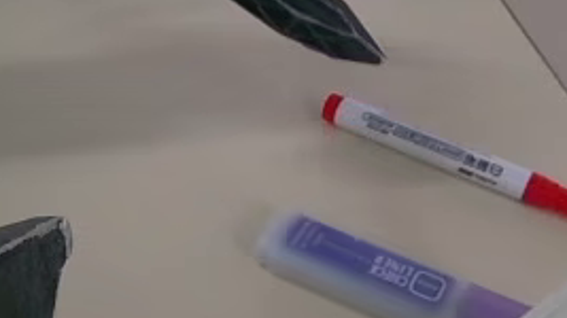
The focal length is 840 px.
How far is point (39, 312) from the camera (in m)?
0.091
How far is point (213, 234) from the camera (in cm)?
33.1
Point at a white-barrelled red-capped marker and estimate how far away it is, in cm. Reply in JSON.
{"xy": [351, 113], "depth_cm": 37.7}
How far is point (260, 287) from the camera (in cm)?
31.3
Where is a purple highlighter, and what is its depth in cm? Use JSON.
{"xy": [449, 312], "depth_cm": 29.6}
